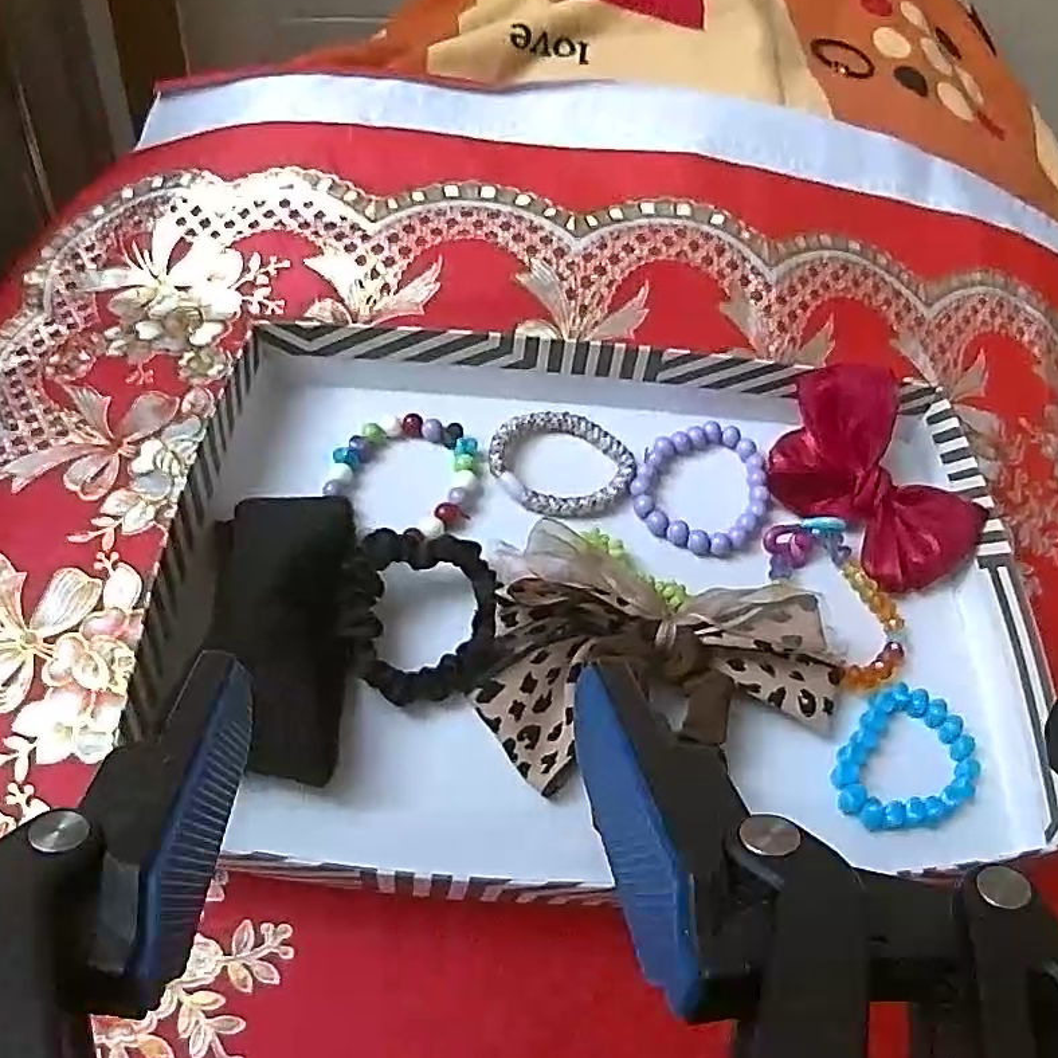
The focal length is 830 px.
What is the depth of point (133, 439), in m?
0.362
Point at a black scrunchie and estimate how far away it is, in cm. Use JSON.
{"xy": [453, 673], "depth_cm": 27.8}
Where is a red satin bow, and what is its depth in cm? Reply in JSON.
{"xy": [825, 467], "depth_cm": 32.2}
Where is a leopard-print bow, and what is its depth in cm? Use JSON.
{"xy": [571, 600], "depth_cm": 27.4}
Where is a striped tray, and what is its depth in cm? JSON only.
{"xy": [422, 807], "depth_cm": 25.6}
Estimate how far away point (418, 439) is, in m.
0.358
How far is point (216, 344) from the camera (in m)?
0.404
